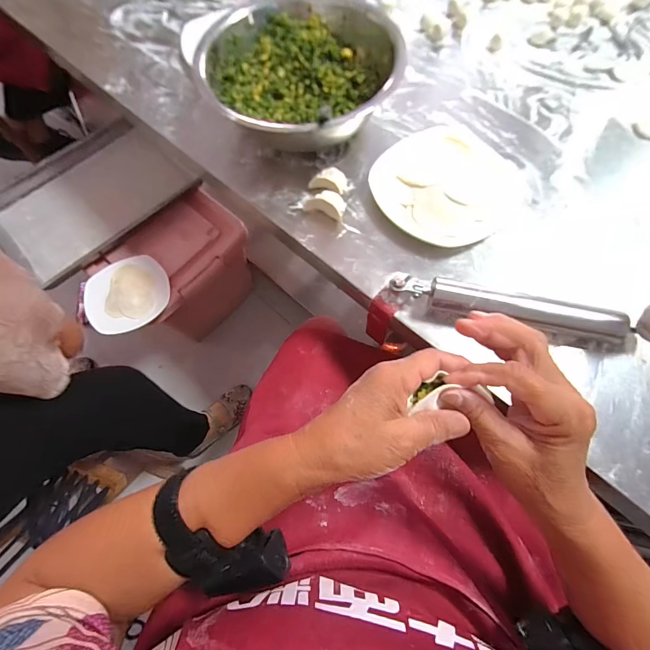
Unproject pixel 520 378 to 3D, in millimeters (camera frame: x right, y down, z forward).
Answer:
(123, 34, 215)

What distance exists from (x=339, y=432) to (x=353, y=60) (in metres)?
0.57

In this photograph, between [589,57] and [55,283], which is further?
[55,283]

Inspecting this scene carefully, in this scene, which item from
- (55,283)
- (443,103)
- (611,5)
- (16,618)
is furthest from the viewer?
(55,283)

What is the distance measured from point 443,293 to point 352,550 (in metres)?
0.27

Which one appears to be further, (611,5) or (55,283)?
(55,283)

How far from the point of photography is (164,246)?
81.7 centimetres

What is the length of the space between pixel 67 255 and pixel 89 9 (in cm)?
47.4

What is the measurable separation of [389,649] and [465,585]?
119 millimetres

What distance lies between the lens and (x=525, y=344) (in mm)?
234

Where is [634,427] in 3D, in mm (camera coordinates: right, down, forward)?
(322, 106, 354)

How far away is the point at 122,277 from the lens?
2.478ft

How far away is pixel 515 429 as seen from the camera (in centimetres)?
22.5

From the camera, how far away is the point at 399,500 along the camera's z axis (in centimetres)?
35.5

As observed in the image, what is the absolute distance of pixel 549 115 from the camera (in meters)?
0.51

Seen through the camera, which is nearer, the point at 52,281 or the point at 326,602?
the point at 326,602

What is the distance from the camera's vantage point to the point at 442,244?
1.417 feet

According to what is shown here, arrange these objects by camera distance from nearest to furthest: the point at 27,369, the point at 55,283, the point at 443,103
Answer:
the point at 27,369, the point at 443,103, the point at 55,283

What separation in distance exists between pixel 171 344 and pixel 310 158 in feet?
2.66

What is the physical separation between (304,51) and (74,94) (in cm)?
96.8

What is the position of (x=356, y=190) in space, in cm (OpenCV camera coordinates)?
(4.4, -18.6, 47.4)

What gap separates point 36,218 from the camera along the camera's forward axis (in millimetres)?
800

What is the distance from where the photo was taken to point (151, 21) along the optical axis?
61.0 centimetres
